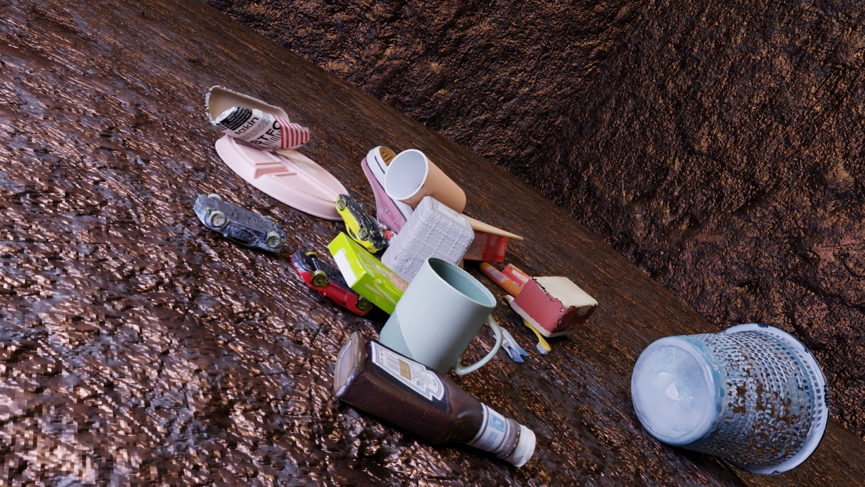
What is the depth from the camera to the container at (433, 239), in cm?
86.2
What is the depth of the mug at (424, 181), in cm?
93.0
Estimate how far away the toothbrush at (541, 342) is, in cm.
100.3
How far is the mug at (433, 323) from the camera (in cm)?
63.3
